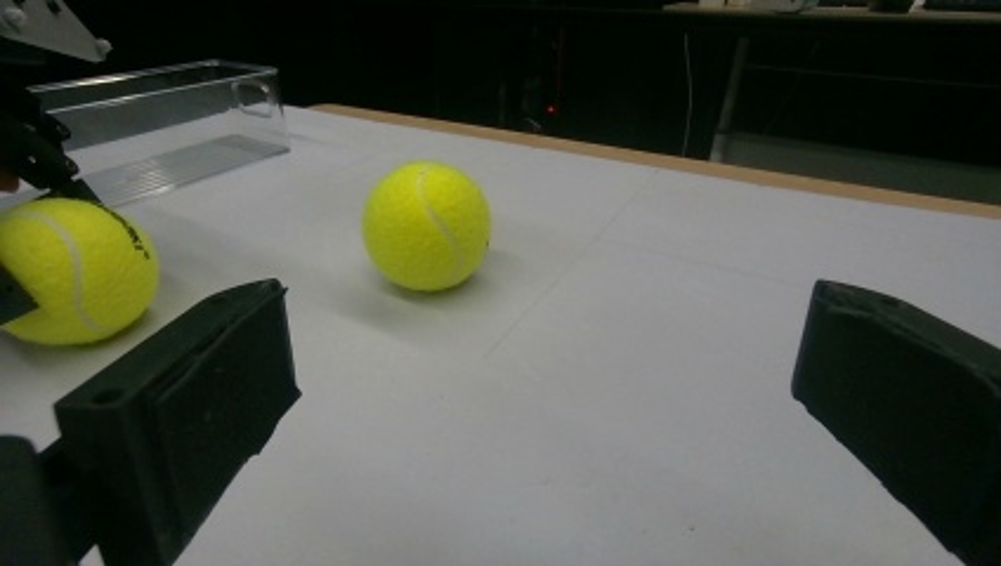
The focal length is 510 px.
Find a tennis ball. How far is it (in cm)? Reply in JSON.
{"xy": [79, 253], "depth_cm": 20.9}
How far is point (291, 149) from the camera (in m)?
0.488
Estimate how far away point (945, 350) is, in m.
0.065
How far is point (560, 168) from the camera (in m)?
0.441
